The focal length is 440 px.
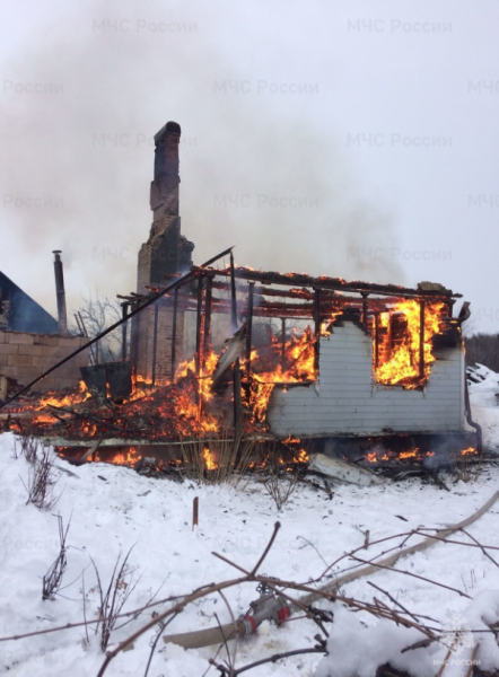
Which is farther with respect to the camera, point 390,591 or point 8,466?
point 8,466

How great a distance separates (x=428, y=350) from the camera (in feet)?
37.5

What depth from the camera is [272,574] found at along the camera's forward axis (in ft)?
15.2

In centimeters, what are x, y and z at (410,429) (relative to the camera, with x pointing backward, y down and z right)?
(-1103, 226, 400)

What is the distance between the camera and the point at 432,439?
11430 millimetres

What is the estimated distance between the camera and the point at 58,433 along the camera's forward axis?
8492 mm

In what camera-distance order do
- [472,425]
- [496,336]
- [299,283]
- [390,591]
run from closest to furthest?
[390,591]
[299,283]
[472,425]
[496,336]

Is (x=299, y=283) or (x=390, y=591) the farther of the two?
(x=299, y=283)

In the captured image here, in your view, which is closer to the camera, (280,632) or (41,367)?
(280,632)

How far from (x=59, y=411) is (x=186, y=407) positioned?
297 cm

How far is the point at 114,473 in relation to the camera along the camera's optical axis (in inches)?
258

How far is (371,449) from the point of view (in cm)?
1090

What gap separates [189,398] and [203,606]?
6258 millimetres

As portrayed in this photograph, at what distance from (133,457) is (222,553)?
12.9 ft

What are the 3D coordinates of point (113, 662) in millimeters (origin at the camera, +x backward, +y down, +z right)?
(-3033, 2217, -929)

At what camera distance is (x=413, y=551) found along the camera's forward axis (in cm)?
522

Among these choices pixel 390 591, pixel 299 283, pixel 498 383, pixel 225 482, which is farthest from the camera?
pixel 498 383

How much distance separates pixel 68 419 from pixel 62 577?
5790mm

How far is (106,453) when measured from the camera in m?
8.29

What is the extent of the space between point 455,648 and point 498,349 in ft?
131

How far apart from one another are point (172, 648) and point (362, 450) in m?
8.28

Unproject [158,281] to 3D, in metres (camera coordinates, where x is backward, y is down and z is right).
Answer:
(-16.56, -2.13, -3.39)

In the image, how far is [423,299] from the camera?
11.4 m
